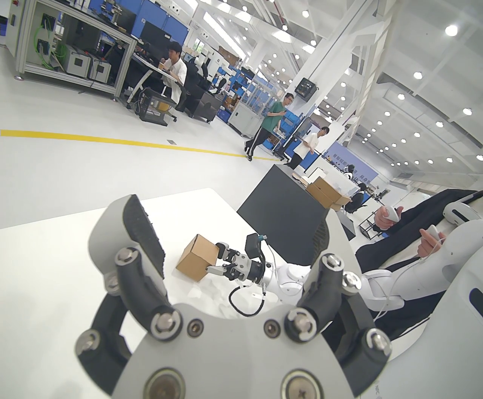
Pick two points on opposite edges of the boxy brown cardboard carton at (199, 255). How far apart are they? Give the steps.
Real span ≈ 11.5 cm
Edges: (186, 275), (210, 242)
Apparent span = √((210 − 186)² + (275 − 242)²) = 41 px
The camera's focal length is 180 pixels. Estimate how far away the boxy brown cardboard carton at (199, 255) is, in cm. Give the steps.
Distance from the camera = focal length × real span / apparent span = 180 × 11.5 / 41 = 50.5 cm
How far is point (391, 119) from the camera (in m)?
5.64
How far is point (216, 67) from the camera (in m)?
4.17
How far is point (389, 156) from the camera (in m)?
6.00
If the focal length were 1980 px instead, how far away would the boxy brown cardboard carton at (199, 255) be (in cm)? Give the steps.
Distance from the camera = focal length × real span / apparent span = 1980 × 11.5 / 41 = 555.4 cm
